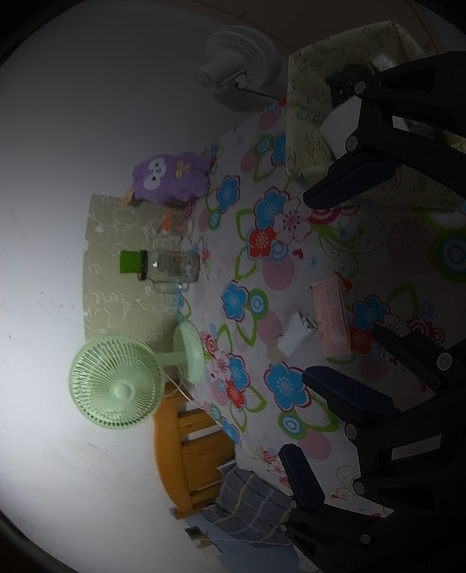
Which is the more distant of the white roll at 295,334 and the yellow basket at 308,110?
The white roll
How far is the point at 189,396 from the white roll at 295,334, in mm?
528 millimeters
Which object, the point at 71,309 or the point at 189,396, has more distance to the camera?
The point at 189,396
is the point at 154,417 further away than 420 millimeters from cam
Yes
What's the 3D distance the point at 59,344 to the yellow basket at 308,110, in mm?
720 millimeters
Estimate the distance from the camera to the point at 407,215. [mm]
171 millimeters
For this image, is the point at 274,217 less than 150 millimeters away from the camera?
No
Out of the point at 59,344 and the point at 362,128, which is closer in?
The point at 362,128
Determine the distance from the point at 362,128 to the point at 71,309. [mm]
654 millimeters
